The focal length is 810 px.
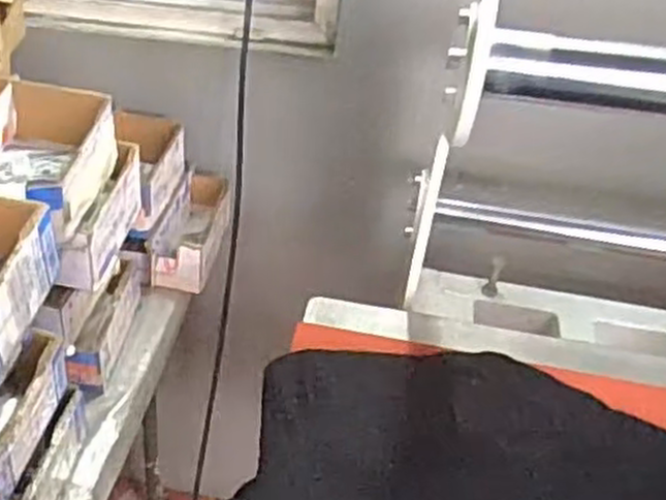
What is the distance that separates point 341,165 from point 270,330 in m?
0.260

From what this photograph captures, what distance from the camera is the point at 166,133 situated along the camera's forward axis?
1.031m

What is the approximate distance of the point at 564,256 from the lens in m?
1.194

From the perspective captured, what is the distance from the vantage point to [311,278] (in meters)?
1.157

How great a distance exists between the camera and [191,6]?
1.037 meters

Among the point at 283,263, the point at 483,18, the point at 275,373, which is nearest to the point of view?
the point at 483,18

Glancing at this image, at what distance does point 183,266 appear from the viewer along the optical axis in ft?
3.272

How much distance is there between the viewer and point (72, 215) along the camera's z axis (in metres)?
0.703

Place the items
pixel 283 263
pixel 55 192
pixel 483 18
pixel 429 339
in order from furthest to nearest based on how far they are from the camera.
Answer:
pixel 283 263
pixel 429 339
pixel 55 192
pixel 483 18

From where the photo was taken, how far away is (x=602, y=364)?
34.84 inches

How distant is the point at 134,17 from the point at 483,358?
62.5 centimetres

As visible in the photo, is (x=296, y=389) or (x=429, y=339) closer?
(x=296, y=389)

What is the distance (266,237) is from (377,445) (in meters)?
0.485

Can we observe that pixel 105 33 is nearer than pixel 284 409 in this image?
No

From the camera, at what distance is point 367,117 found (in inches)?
41.78

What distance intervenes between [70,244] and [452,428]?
38.1 cm

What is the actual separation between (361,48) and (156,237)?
34.1 cm

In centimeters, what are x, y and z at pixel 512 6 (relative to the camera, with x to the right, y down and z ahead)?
(19.1, -26.8, 95.3)

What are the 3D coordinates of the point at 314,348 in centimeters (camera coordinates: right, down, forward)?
(-2.0, 9.7, 80.5)

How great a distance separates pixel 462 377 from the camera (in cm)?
75.5

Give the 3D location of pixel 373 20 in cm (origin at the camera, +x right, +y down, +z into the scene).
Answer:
(4.3, -27.0, 98.7)

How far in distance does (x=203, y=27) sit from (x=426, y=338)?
1.603 feet

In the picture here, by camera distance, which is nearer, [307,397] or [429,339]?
[307,397]
